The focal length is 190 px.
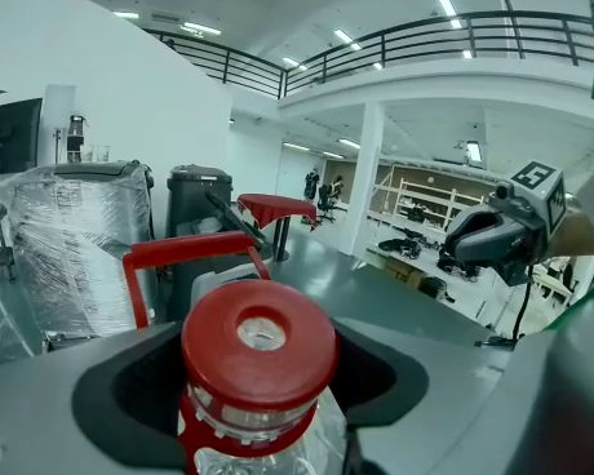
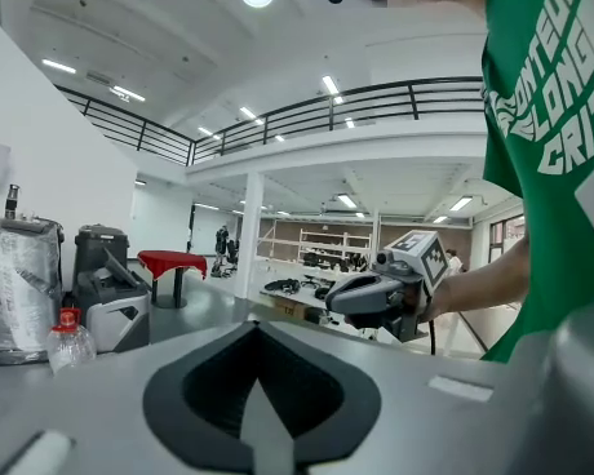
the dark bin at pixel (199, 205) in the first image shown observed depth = 1.45 metres
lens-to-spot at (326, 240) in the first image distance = 4.03 metres
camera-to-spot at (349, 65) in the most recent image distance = 3.81 metres
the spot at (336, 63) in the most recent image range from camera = 3.82 metres
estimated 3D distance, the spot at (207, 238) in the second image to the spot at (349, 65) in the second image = 7.15 metres
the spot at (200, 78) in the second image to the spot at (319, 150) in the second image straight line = 4.85 metres
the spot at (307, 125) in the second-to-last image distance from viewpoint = 4.91 metres
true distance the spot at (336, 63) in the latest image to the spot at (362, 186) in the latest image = 3.12 metres
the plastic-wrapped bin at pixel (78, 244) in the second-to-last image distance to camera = 0.46 metres
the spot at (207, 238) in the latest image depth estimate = 6.93 metres
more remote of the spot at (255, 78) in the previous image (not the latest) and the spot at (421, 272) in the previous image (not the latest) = the spot at (255, 78) in the previous image (not the latest)
